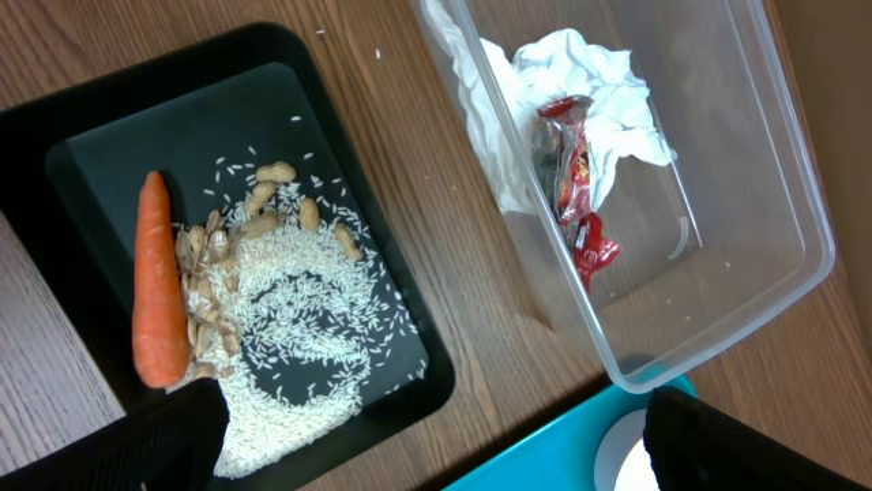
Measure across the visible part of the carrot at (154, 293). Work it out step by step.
Actual size ≈ 12.7 cm
Edges: (143, 185), (165, 386)
Size in the image = √((165 − 143)² + (386 − 185)²) = 202 px
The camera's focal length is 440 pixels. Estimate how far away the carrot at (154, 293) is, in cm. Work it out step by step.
Distance from the camera = focal length × actual size / size in the image = 440 × 12.7 / 202 = 27.7 cm
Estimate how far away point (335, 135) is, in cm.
30.4
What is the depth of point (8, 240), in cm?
27.2
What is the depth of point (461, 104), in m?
0.331
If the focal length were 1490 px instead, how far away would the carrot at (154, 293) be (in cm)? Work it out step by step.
Distance from the camera = focal length × actual size / size in the image = 1490 × 12.7 / 202 = 93.7 cm
